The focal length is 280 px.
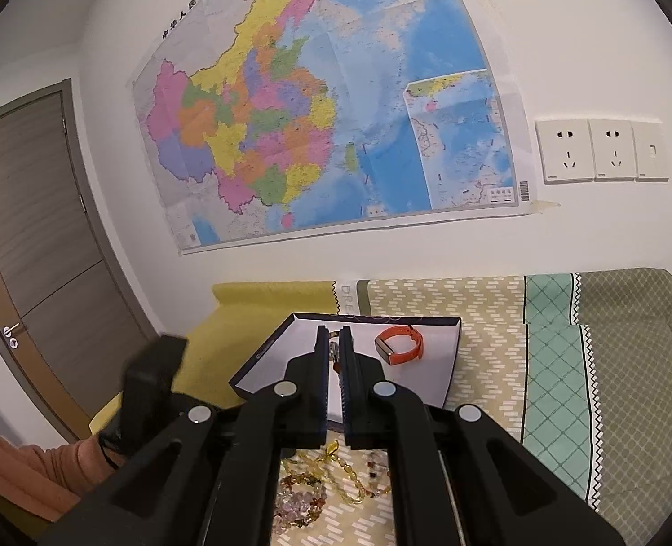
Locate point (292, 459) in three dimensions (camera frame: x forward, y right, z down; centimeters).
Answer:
(26.3, -4.9, 21.6)

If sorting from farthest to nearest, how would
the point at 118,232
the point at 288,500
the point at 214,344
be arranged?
the point at 118,232
the point at 214,344
the point at 288,500

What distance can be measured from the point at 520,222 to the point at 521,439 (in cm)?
28.9

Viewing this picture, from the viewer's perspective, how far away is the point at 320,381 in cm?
8.3

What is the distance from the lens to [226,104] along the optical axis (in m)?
0.453

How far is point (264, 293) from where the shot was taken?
2.097 feet

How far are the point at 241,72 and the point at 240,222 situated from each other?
0.336m

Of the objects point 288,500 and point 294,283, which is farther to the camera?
point 294,283

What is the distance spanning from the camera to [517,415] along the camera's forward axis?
0.217m

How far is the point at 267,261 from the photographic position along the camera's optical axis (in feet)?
2.041

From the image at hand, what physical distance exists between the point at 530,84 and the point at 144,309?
1787mm

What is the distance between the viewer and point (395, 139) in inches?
14.24

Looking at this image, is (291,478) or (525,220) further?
(525,220)

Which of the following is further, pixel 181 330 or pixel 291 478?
pixel 181 330

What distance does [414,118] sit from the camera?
0.332 m

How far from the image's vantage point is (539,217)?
0.312 meters

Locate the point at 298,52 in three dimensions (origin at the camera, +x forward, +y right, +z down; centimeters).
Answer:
(34.2, -6.0, -36.0)

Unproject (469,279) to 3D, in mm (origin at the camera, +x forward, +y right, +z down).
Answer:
(400, 209, 11)

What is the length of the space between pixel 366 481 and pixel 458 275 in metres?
0.330

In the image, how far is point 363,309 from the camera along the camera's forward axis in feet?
1.675

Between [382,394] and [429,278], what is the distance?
396mm

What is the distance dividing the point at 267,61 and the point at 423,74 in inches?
10.71

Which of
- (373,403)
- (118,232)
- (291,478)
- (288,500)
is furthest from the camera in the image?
(118,232)
